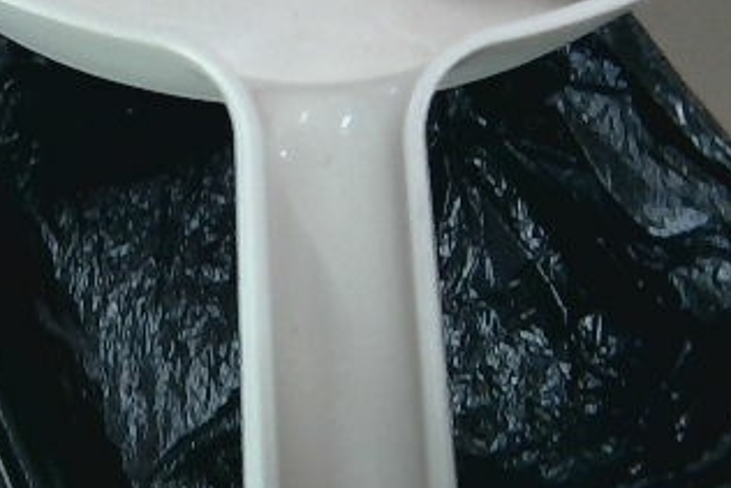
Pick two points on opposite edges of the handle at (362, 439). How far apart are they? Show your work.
Real size: about 2.8 cm
Edges: (244, 448), (449, 434)
Size in pixels = sqrt((449 - 244)^2 + (448 - 434)^2) = 205 px
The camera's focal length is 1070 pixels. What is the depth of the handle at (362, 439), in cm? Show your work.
Depth = focal length * real size / size in pixels = 1070 * 2.8 / 205 = 14.6 cm
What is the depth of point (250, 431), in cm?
14.6
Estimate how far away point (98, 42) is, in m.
0.17
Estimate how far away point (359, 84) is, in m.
0.16
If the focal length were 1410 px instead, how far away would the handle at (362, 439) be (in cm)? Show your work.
Depth = focal length * real size / size in pixels = 1410 * 2.8 / 205 = 19.3 cm
